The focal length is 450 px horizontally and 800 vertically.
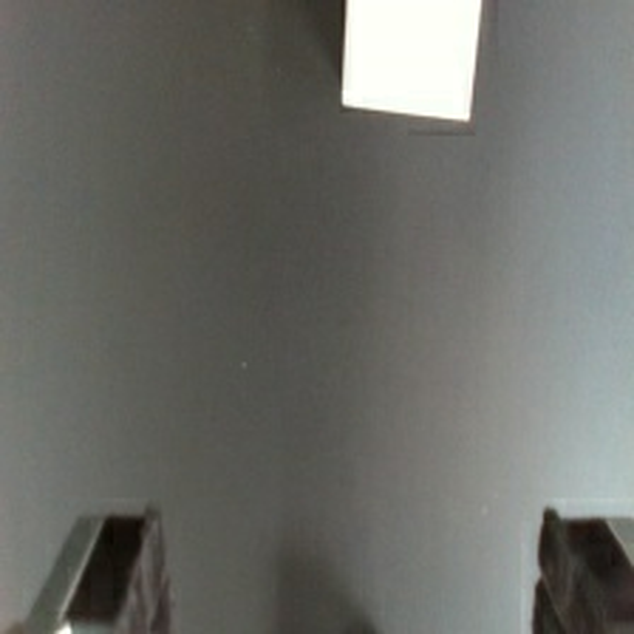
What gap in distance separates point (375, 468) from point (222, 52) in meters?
0.095

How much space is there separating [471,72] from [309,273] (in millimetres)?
64

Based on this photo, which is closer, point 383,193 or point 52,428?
point 383,193

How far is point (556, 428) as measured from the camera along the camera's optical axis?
0.155m

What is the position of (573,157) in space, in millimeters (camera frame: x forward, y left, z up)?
(139, -78, 27)

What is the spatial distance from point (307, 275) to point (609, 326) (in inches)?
3.95

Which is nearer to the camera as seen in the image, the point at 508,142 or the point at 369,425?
the point at 508,142

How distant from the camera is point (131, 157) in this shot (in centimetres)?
14.6

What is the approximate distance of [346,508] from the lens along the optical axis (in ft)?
0.544

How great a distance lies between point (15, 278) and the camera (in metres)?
0.156

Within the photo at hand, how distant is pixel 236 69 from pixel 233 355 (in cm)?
5.4

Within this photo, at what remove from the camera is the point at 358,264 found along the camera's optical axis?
0.149 meters

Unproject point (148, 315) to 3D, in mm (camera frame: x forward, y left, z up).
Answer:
(156, 60, -1)

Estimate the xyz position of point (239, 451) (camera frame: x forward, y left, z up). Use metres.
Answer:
(0.164, 0.030, -0.029)

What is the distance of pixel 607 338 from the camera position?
14.8cm

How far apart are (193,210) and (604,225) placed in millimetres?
132

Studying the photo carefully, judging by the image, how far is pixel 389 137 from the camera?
14.0cm

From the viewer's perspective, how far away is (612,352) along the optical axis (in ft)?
0.490

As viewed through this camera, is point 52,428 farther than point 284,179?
Yes

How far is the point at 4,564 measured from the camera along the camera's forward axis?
0.588ft

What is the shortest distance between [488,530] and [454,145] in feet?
0.264
